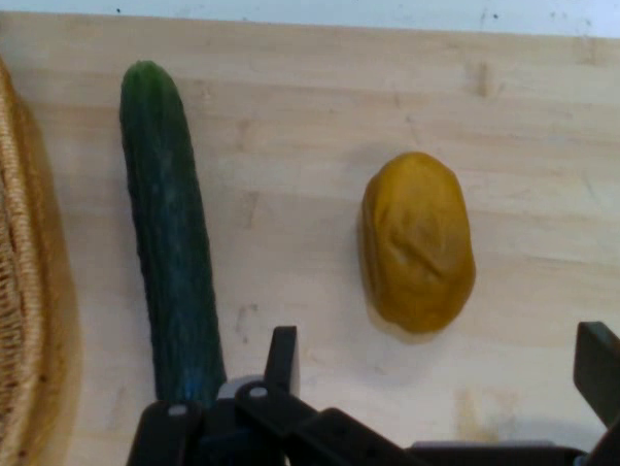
Measured from the camera, the spot at pixel [205, 396] is 32.5 centimeters away.
In the comparison between the spot at pixel [50, 72] and the spot at pixel [126, 329], the closer to the camera is the spot at pixel [126, 329].
The long dark-green cucumber at [171, 265] is at a depth of 35.1 centimeters.
The estimated depth of the spot at pixel [407, 305] from the camera is 32.2 centimeters.
